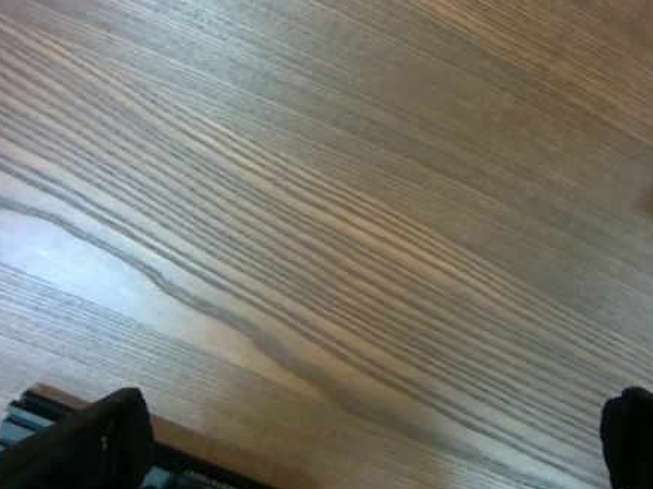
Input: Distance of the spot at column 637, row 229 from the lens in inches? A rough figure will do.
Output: 12
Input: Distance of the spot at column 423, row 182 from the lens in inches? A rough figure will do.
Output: 13
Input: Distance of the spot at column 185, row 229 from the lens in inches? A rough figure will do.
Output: 13
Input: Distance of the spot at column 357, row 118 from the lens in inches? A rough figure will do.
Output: 12
